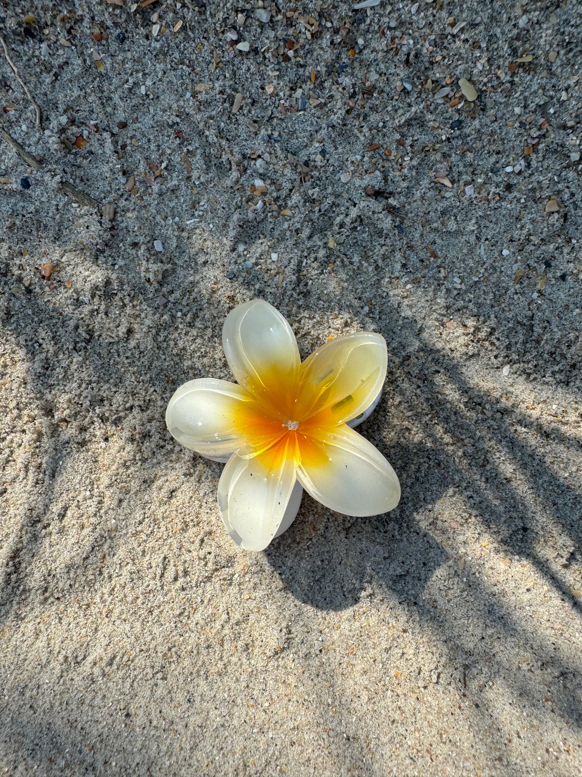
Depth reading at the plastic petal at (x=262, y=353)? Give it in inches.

Close to 7.6 inches.

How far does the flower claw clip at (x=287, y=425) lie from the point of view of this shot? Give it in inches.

Approximately 7.6 inches.

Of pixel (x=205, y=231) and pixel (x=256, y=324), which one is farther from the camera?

It would be pixel (x=205, y=231).

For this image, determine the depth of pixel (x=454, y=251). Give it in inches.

Around 8.6 inches.

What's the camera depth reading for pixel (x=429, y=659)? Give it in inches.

It's roughly 8.1 inches from the lens.

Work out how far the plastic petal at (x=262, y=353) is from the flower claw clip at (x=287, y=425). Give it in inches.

roughly 1.0 inches

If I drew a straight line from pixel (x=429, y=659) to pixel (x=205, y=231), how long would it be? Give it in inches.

I'd say 6.6 inches.

